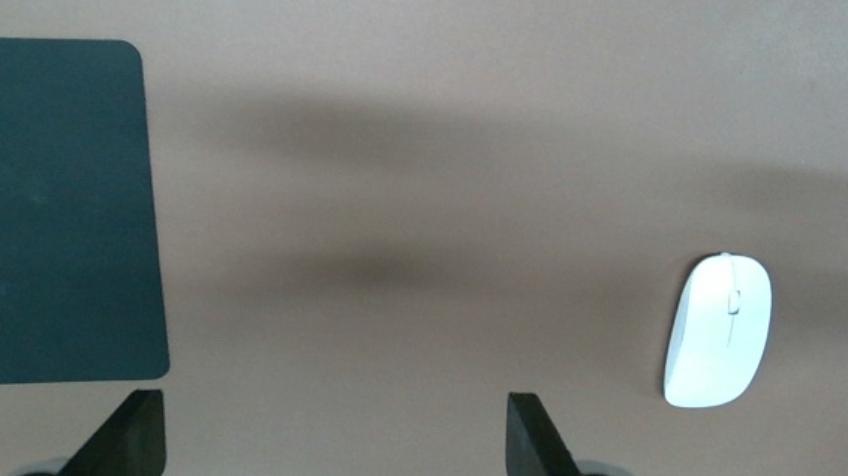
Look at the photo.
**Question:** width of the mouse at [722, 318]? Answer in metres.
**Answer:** Looks like 0.06 metres.

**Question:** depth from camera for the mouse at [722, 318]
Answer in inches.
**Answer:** Roughly 14 inches.

